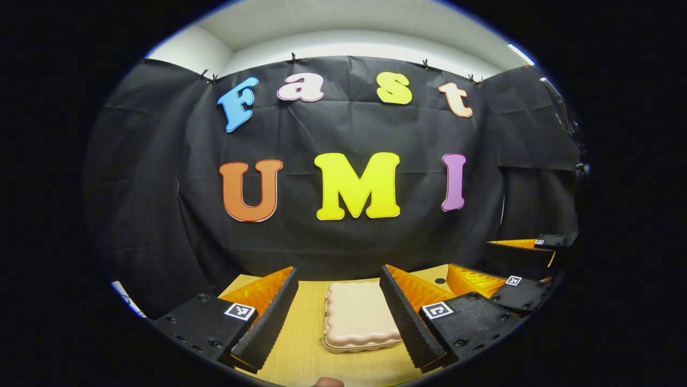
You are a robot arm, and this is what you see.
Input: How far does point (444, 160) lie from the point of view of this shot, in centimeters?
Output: About 66.7cm.
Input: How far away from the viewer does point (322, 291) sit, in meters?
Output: 0.604m, roughly.
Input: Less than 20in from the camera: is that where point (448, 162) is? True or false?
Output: false
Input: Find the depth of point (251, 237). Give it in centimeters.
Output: 65.4cm.
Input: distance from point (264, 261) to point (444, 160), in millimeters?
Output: Estimated: 974mm.
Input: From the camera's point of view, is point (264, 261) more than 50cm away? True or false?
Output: true
